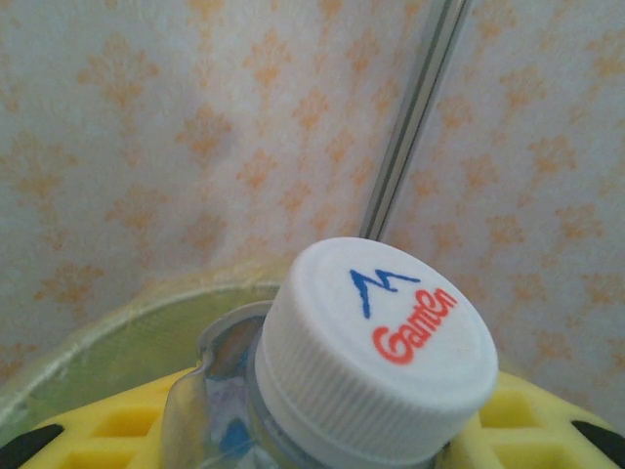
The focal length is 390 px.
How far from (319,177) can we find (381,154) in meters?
0.14

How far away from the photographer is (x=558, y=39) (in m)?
0.44

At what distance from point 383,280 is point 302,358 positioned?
2.1cm

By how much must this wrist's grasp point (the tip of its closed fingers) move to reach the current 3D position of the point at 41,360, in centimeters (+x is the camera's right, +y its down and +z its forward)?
(-13.0, 2.6, 9.1)

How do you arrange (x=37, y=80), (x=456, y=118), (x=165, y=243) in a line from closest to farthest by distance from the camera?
(x=37, y=80), (x=165, y=243), (x=456, y=118)

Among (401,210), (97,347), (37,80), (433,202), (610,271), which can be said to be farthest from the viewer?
(401,210)

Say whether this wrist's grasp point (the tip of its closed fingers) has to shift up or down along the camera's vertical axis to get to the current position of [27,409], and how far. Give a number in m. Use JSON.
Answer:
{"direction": "down", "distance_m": 0.040}

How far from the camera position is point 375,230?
0.71m

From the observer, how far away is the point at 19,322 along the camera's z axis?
0.34m

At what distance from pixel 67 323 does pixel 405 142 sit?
1.668ft

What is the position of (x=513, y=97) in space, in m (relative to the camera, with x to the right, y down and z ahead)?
(0.266, -0.179, 0.493)

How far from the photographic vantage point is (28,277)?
1.066 feet

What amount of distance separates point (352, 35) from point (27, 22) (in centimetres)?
31.0

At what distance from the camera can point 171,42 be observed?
11.70 inches

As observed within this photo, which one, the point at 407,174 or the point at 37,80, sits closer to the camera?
the point at 37,80

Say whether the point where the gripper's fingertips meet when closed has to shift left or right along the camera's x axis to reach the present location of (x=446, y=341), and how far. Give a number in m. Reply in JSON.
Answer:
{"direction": "right", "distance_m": 0.020}

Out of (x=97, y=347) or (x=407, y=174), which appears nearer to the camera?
(x=97, y=347)

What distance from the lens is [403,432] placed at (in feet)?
0.17

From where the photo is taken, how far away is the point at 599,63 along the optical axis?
1.382ft

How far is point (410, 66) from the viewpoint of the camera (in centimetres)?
54.0

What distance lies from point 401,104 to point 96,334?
0.52 m

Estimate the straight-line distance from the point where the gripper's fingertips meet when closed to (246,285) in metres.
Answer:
0.14

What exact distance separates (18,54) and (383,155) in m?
0.50

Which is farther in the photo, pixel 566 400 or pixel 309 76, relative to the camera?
pixel 566 400

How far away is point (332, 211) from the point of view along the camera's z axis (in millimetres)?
623

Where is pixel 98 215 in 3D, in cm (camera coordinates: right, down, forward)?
(-18.6, -1.8, 33.8)

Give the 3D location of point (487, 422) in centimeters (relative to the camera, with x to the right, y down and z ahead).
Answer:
(3.4, 3.5, 7.1)
